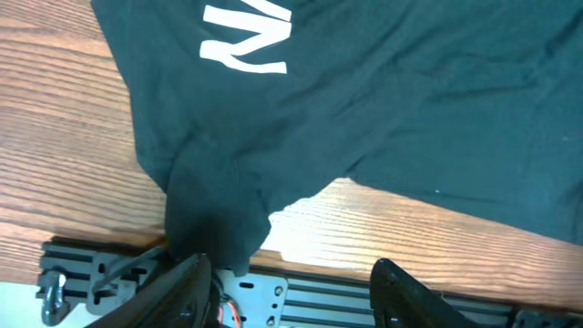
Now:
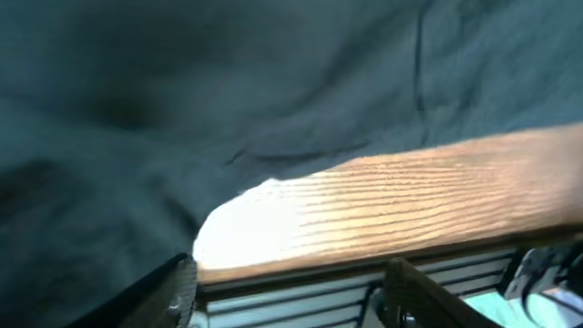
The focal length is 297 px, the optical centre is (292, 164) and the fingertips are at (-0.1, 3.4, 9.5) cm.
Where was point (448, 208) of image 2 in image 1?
[451, 261]
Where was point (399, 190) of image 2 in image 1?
[413, 237]
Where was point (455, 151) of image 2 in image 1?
[453, 218]
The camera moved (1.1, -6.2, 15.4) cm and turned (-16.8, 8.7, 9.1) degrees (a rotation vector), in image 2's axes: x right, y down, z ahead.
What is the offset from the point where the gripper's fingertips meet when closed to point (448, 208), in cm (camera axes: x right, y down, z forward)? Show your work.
Same point in image 1: (451, 261)
Lens distortion: small
Corrected for the turn = (451, 261) rotated by (16.8, -8.7, -9.1) degrees = (398, 148)
Disparity in y = 148 - 208 = -60 px
Pixels from centre = 148 - 164 = -16 px
Depth = (focal length * move down - pixels from centre * move ahead) / disparity = (297 * (-6.2) - (-16) * 15.4) / (-60) = (-1841.4 - (-246.4)) / (-60) = -1595 / (-60) = 26.6 cm
Right of the camera = (x - centre x) * depth / focal length = (448 - 292) * 26.6 / 297 = 14.0 cm
Down from the camera = (y - centre y) * depth / focal length = (208 - 164) * 26.6 / 297 = 3.9 cm
Offset = (right, down, depth) - fingertips = (14.0, 3.9, 26.6) - (-0.1, 3.4, 9.5) = (14.1, 0.5, 17.1) cm
Is that point where the fingertips would close? no
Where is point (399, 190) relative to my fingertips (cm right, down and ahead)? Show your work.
Same point in image 1: (413, 237)
Lens distortion: small
Corrected for the turn = (413, 237) rotated by (16.8, -8.7, -9.1) degrees = (364, 132)
Disparity in y = 132 - 190 = -58 px
Pixels from centre = 132 - 164 = -32 px
Depth = (focal length * move down - pixels from centre * move ahead) / disparity = (297 * (-6.2) - (-32) * 15.4) / (-58) = (-1841.4 - (-492.8)) / (-58) = -1348.6 / (-58) = 23.3 cm
Right of the camera = (x - centre x) * depth / focal length = (399 - 292) * 23.3 / 297 = 8.4 cm
Down from the camera = (y - centre y) * depth / focal length = (190 - 164) * 23.3 / 297 = 2.0 cm
Offset = (right, down, depth) - fingertips = (8.4, 2.0, 23.3) - (-0.1, 3.4, 9.5) = (8.5, -1.4, 13.8) cm
Is that point where the fingertips would close? no
